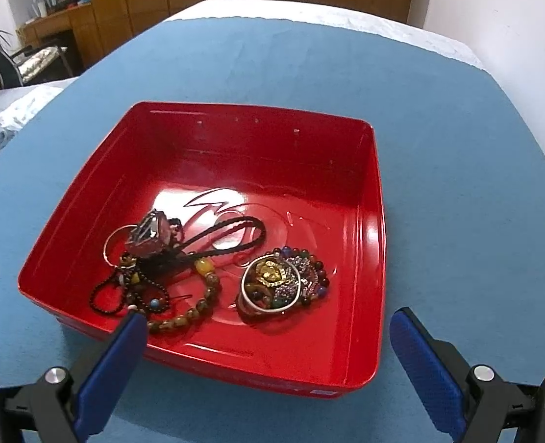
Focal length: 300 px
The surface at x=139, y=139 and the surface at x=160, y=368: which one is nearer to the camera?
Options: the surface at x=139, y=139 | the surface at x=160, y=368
the surface at x=160, y=368
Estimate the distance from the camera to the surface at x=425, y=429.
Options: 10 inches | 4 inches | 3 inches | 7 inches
7 inches
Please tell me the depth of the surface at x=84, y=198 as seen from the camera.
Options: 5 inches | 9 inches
9 inches
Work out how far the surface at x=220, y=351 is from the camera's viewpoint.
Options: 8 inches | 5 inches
8 inches
